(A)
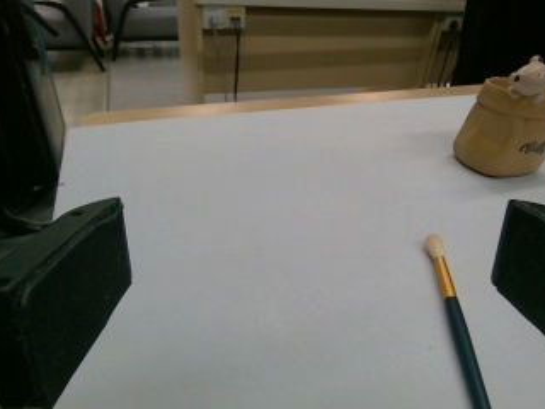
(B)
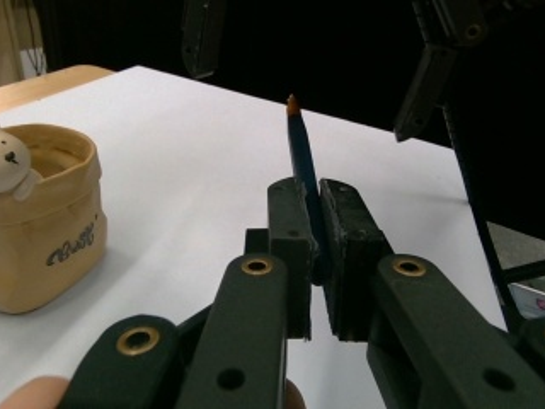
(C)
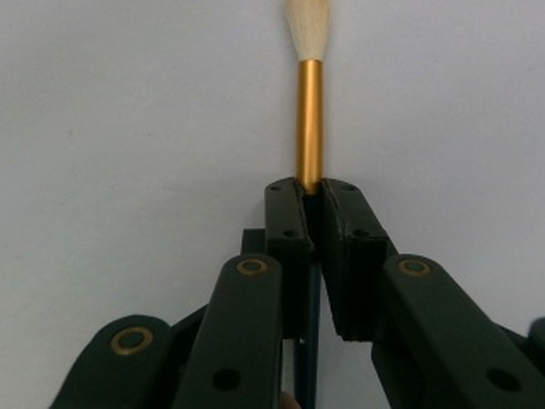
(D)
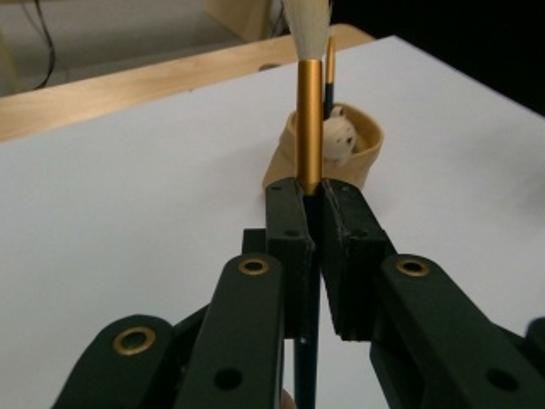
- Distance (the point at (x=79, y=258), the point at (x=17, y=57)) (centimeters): 180.6
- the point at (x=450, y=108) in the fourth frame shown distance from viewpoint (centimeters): 48.4
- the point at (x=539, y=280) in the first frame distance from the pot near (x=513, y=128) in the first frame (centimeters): 29.5
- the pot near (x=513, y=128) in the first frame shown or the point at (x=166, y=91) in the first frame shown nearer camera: pot near (x=513, y=128) in the first frame shown
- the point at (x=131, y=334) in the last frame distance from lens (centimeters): 6.1
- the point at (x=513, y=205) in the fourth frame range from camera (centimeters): 37.2
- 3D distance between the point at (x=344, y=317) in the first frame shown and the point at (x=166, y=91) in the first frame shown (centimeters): 273.3
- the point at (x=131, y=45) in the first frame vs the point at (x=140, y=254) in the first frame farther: point at (x=131, y=45) in the first frame
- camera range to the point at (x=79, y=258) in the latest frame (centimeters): 25.4
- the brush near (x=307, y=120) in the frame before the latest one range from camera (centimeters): 10.1
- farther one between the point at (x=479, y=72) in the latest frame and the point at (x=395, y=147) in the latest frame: point at (x=479, y=72) in the latest frame
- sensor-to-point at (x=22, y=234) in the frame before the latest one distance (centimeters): 11.1
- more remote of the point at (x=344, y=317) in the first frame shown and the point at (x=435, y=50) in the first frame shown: point at (x=435, y=50) in the first frame shown
